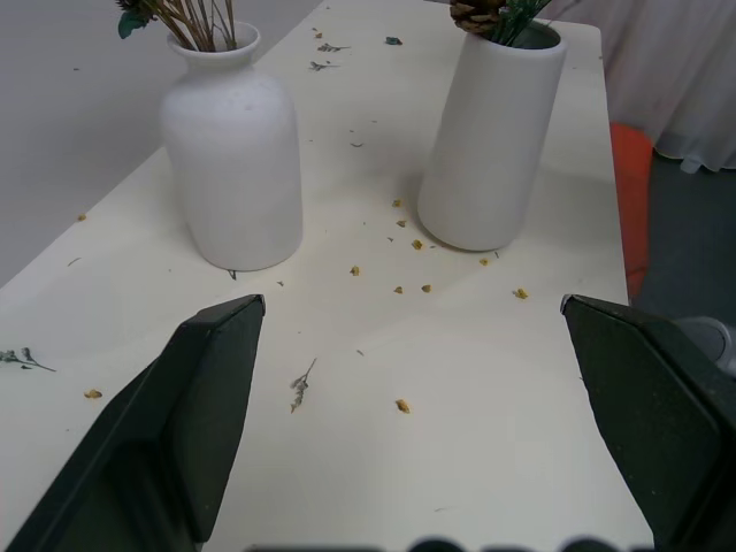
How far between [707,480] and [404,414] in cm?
18.9

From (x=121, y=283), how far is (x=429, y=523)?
9.24 inches

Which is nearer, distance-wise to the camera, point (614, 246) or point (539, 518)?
point (539, 518)

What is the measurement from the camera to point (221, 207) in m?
0.260

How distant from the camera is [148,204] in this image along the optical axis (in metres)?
0.341

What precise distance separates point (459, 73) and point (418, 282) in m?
0.132

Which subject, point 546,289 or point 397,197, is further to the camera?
point 397,197

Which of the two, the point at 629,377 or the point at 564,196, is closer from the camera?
the point at 629,377

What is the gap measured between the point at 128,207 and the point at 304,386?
0.204 meters

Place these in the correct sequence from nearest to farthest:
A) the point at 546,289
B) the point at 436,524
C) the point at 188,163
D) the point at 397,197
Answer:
the point at 436,524 < the point at 188,163 < the point at 546,289 < the point at 397,197

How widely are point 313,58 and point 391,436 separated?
17.75 inches

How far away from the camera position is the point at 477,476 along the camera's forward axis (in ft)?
0.730

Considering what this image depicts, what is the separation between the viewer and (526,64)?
0.769ft

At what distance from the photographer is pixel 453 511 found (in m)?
0.211

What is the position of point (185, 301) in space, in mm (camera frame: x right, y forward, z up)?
(-116, 284, -14)

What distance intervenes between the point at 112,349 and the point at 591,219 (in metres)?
0.353

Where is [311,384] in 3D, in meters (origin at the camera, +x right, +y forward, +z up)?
(-0.033, 0.251, -0.058)

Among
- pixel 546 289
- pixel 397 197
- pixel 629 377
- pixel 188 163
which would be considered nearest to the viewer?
pixel 629 377

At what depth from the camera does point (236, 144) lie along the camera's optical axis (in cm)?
23.5

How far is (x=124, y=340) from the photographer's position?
26.3 centimetres

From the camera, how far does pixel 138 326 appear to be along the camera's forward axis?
0.271 meters

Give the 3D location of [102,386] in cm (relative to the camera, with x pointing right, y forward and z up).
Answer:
(-14.6, 24.3, -5.8)

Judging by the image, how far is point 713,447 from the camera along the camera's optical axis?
60mm
